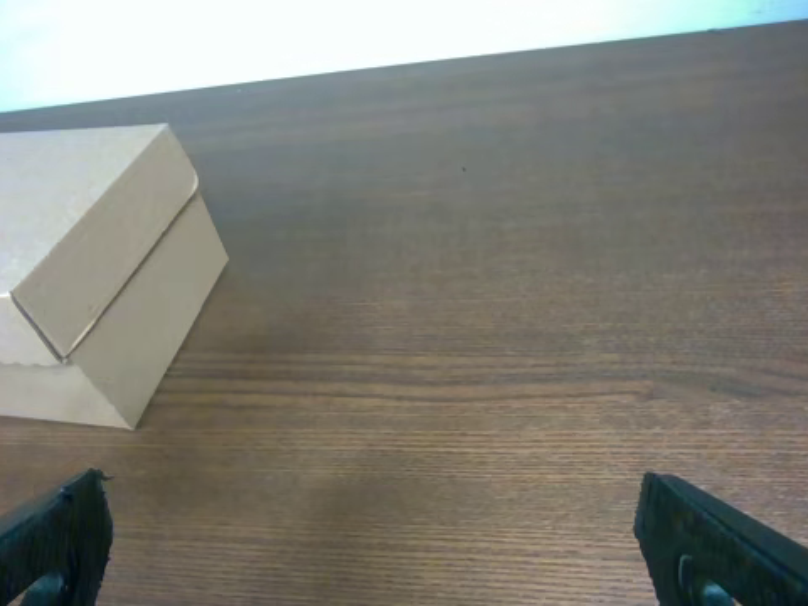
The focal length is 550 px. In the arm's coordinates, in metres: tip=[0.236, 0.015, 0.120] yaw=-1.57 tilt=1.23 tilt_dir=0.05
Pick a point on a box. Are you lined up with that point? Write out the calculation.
Box: pixel (37, 255)
Going straight down, the gripper lands: below the picture
Offset right in the picture ≈ -0.147 m
Offset up in the picture ≈ 0.128 m
Picture right, in the arm's axes = (cos(yaw), sin(yaw)) = (cos(-1.57), sin(-1.57)) = (0.001, -1.000)
Picture up, in the arm's axes = (-sin(yaw), cos(yaw)) = (1.000, 0.001)
Move = offset right × picture right + offset up × picture up = -0.147 × (0.001, -1.000) + 0.128 × (1.000, 0.001) = (0.128, 0.147) m
Target = tip + move = (0.236, 0.015) + (0.128, 0.147) = (0.364, 0.162) m
Length of the move = √(0.128² + 0.147²) = 0.195 m
Lined up (within 0.02 m)? 0.195 ≥ 0.02, so no
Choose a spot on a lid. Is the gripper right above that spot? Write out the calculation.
Lid: pixel (7, 224)
Going straight down, the gripper lands: below the picture
Offset right in the picture ≈ -0.175 m
Offset up in the picture ≈ 0.154 m
Picture right, in the arm's axes = (cos(yaw), sin(yaw)) = (cos(-1.57), sin(-1.57)) = (0.001, -1.000)
Picture up, in the arm's axes = (-sin(yaw), cos(yaw)) = (1.000, 0.001)
Move = offset right × picture right + offset up × picture up = -0.175 × (0.001, -1.000) + 0.154 × (1.000, 0.001) = (0.154, 0.175) m
Target = tip + move = (0.236, 0.015) + (0.154, 0.175) = (0.390, 0.190) m
Length of the move = √(0.154² + 0.175²) = 0.233 m
Lined up (within 0.02 m)? 0.233 ≥ 0.02, so no
